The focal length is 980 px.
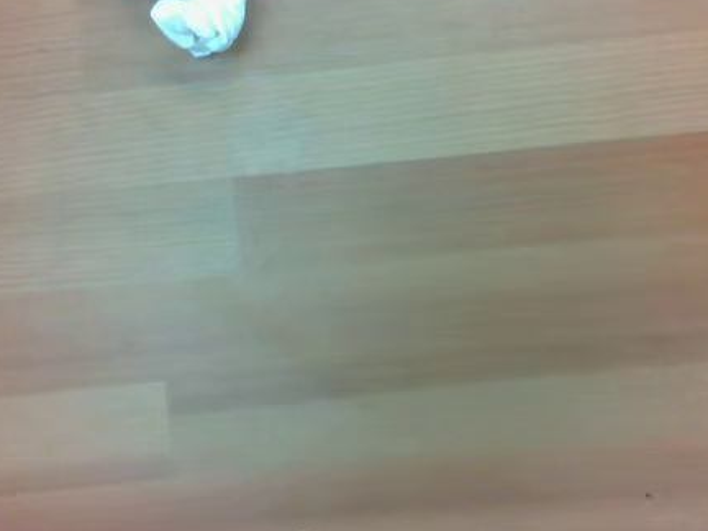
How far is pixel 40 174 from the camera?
1.426ft

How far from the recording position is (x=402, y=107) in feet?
1.424

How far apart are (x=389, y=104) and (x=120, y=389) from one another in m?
0.174

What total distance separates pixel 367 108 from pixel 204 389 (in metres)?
0.145

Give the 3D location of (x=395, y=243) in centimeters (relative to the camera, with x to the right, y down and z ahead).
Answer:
(1.9, -1.0, 43.7)

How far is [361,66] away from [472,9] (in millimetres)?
55

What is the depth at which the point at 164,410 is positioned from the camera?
1.441ft

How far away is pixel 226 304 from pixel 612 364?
173 mm

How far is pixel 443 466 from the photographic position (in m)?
0.441

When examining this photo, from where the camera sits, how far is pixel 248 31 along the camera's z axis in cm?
43.2

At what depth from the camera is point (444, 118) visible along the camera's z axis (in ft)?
1.425

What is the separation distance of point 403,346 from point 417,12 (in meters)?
0.149

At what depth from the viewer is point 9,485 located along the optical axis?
44.0 cm

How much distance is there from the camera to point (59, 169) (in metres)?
0.435

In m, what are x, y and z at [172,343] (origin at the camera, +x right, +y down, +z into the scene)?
(-0.081, 0.035, 0.438)

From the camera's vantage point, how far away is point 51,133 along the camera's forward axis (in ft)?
1.424

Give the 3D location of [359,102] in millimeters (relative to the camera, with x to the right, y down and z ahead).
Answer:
(3, -73, 434)

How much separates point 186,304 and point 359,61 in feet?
0.436
